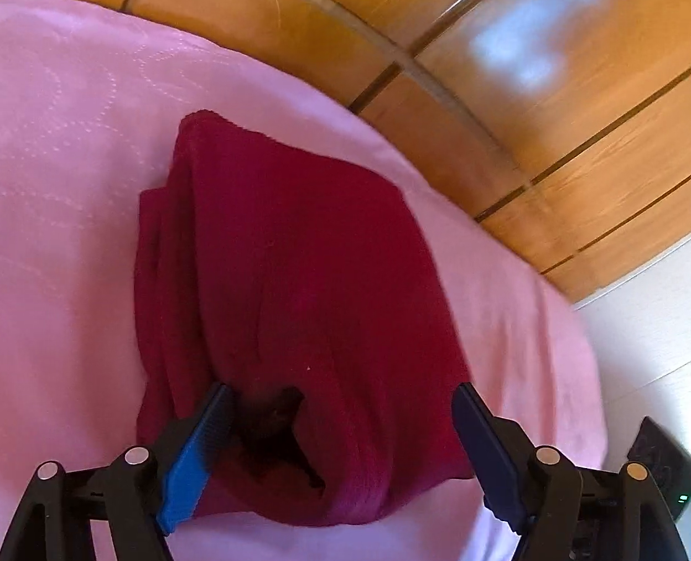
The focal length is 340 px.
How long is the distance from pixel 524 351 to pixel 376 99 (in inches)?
20.19

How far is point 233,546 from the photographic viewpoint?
13.5cm

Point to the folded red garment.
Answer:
[300, 284]

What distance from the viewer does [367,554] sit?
0.180m

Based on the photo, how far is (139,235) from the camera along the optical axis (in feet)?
0.603

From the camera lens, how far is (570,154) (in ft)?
1.866

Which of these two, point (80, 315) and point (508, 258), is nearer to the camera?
point (80, 315)

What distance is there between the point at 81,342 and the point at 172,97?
0.246 metres

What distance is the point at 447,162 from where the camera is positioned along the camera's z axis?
23.75 inches

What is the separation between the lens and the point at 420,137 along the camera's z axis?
0.555m

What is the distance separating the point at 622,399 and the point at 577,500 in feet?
4.394

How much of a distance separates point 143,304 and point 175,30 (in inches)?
15.48

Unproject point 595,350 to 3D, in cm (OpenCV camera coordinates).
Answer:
(97.9, 26.0, 104.3)

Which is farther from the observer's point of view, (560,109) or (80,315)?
(560,109)

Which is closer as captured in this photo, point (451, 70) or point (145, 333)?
point (145, 333)

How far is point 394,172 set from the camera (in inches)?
20.72

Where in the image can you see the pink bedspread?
[12,261]

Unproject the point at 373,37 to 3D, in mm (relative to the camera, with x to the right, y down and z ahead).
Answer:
(40, -353, 398)

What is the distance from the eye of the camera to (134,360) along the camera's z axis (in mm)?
155
